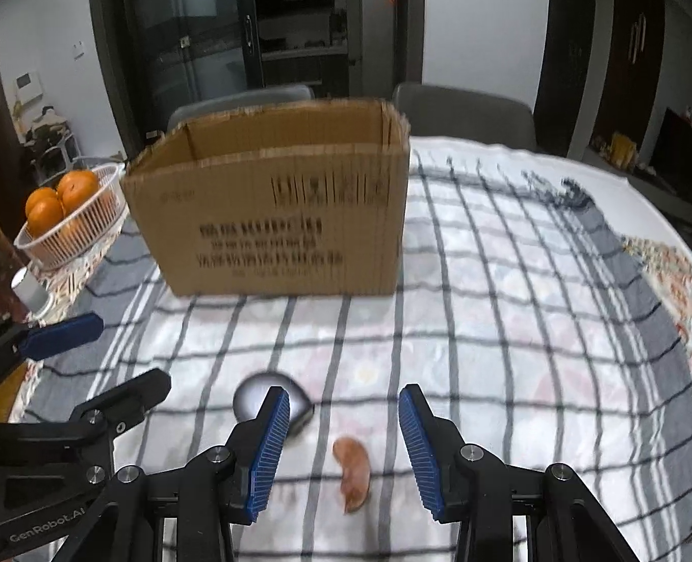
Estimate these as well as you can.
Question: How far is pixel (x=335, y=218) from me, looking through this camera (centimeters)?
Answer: 23.3

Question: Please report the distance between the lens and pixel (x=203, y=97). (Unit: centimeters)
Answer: 131.1

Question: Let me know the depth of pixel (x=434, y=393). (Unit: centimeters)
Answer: 23.1

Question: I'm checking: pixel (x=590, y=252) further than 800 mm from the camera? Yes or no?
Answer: No.

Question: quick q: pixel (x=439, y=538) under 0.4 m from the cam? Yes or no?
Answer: Yes.

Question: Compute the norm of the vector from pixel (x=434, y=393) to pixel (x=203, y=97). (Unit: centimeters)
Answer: 171.1

